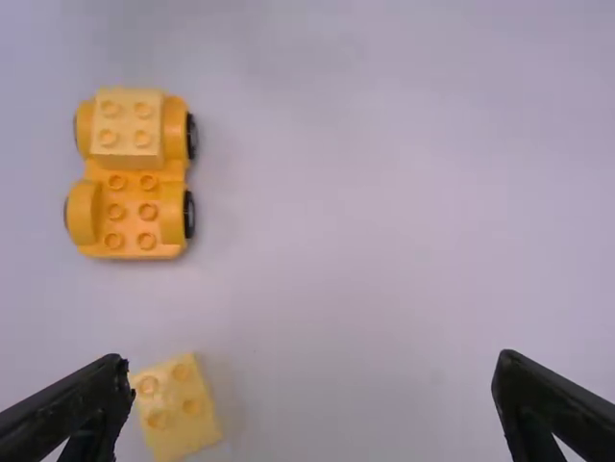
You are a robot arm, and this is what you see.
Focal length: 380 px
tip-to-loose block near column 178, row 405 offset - Left: 63 mm, down: 78 mm, forward: 55 mm.
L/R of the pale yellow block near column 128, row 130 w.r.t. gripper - Left.
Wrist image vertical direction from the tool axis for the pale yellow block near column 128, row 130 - Up.
